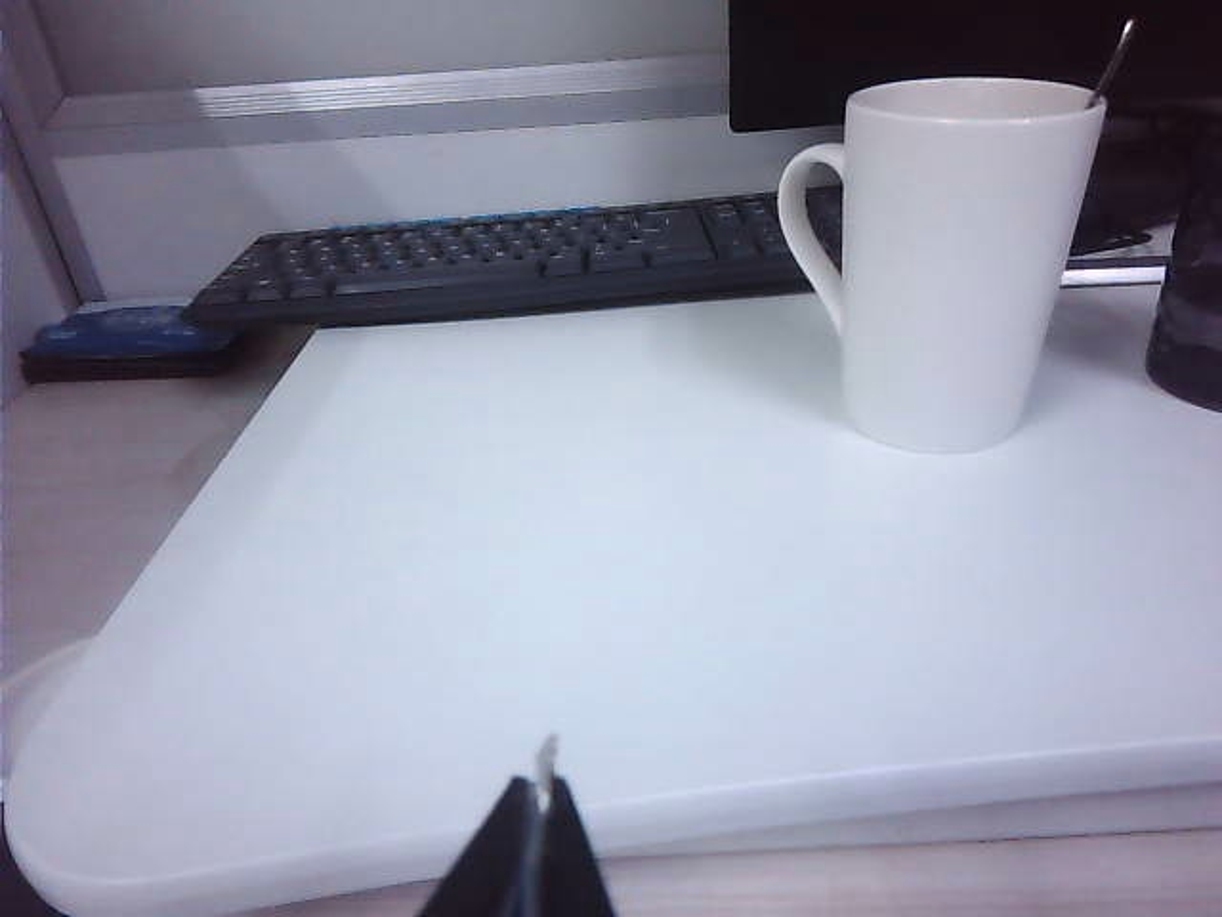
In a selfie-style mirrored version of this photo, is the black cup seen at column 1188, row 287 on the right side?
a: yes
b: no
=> b
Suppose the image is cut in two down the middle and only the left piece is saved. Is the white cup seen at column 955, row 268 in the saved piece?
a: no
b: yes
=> a
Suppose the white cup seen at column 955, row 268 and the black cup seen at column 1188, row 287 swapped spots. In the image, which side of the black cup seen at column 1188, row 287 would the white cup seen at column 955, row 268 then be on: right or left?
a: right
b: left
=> a
